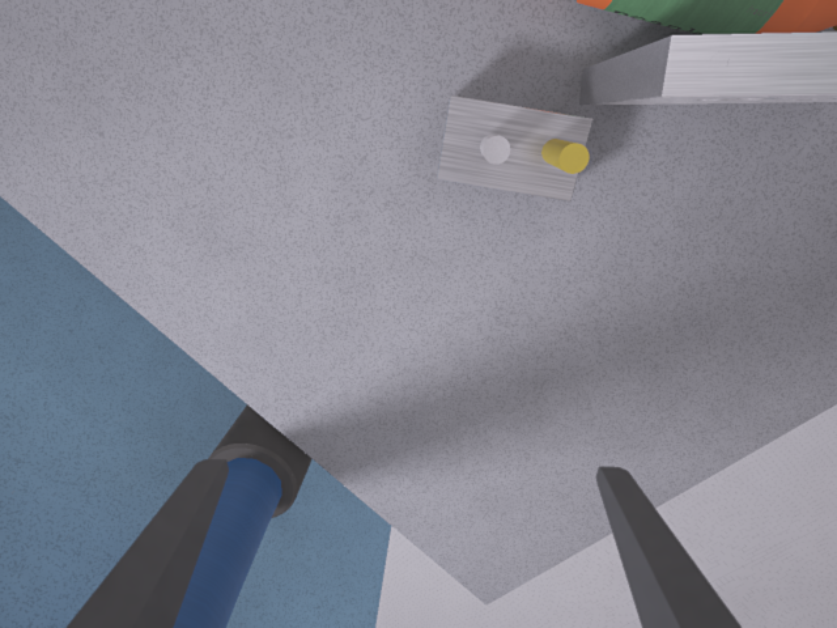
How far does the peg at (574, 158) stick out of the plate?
~5 cm
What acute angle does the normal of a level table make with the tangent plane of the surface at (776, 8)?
~53 deg
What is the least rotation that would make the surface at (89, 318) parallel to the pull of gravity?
~0 deg
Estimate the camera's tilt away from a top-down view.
~22 deg
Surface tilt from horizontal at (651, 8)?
~69 deg
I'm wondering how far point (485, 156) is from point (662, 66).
~9 cm
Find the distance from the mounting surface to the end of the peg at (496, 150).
~3 cm
